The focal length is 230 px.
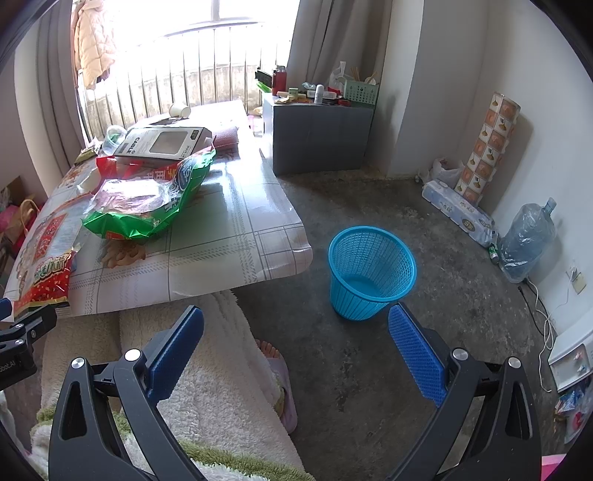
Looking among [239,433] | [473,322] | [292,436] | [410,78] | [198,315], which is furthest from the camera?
[410,78]

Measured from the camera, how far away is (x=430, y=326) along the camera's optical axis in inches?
26.45

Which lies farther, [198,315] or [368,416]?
[368,416]

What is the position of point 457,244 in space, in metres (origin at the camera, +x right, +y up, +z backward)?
(0.831, -0.001, -0.949)

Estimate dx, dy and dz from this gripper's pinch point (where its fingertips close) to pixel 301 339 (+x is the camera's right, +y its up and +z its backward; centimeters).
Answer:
(2.0, -25.0, -52.1)

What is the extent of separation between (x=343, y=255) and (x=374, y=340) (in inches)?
11.51

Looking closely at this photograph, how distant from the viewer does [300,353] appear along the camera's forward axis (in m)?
0.62

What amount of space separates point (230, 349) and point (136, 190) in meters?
0.25

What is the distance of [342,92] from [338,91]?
2.0cm

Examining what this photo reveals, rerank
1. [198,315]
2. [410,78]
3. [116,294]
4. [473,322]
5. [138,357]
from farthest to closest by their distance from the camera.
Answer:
[410,78]
[473,322]
[116,294]
[198,315]
[138,357]

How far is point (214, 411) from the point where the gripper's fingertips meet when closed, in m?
0.15

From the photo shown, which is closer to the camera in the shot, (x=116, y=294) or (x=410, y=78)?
(x=116, y=294)

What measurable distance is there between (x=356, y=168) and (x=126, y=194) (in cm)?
131.6

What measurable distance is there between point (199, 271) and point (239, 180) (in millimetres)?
166

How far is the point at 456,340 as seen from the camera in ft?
2.05

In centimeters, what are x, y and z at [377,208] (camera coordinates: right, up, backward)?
(42.3, 18.3, -109.2)

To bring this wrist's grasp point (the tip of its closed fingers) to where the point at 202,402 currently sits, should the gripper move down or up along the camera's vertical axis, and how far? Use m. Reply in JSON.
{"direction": "down", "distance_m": 0.116}

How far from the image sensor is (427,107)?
3.179ft

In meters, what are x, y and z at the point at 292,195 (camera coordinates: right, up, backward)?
(-0.008, 0.245, -1.121)

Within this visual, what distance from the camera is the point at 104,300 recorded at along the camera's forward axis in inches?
7.21

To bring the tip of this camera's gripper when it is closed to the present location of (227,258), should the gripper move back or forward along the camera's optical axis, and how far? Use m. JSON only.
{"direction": "forward", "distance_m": 0.103}

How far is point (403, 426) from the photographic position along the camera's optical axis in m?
0.45

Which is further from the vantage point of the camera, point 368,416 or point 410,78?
point 410,78

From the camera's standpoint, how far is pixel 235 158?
0.38m

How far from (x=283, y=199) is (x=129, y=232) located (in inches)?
8.13

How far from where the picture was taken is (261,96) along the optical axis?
6.479 feet

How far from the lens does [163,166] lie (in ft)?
1.10
